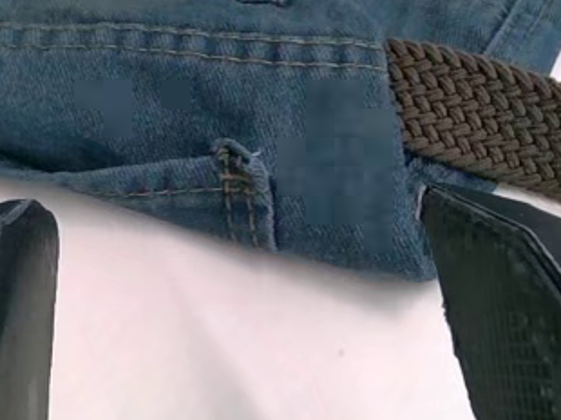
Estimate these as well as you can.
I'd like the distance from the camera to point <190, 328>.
Looks like 17.6 centimeters.
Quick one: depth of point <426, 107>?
Close to 20.2 centimeters.
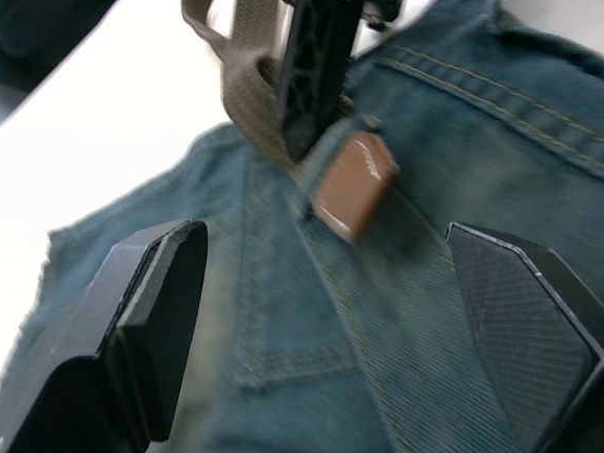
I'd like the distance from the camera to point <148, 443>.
Looks like 6.8 centimeters.
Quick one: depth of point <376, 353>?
Close to 14.0 centimeters.
